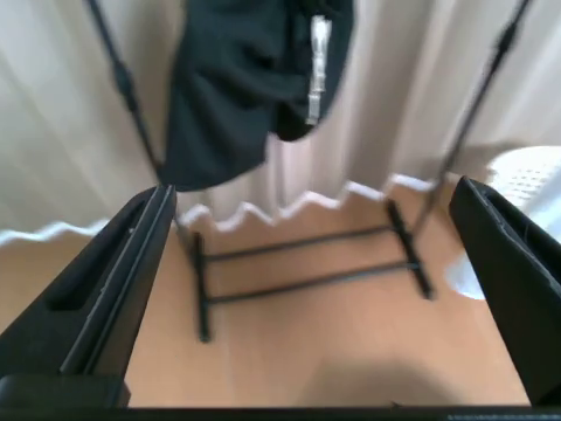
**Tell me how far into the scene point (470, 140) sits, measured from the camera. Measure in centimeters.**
142.3 cm.

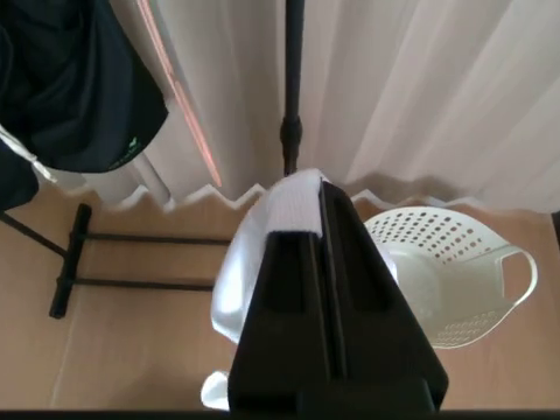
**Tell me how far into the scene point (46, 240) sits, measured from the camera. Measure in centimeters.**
119.4 cm.

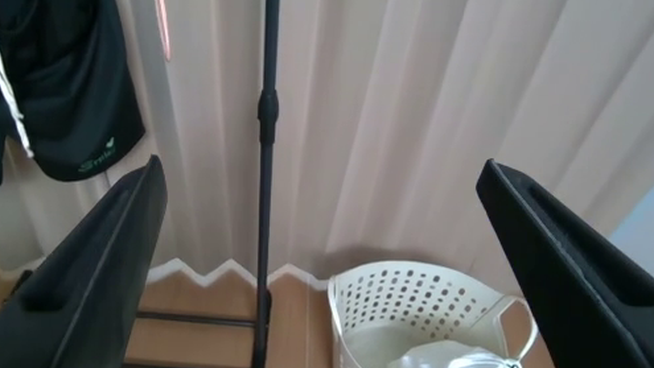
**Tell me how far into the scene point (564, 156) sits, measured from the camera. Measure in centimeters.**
113.1 cm.

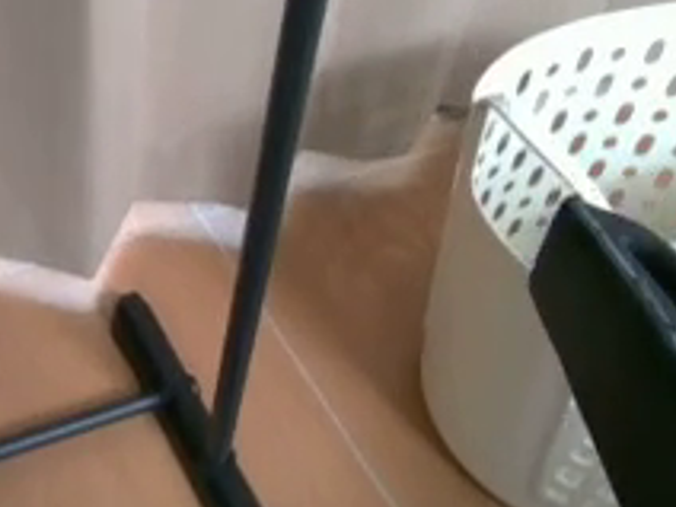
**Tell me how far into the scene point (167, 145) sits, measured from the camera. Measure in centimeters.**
109.2 cm.

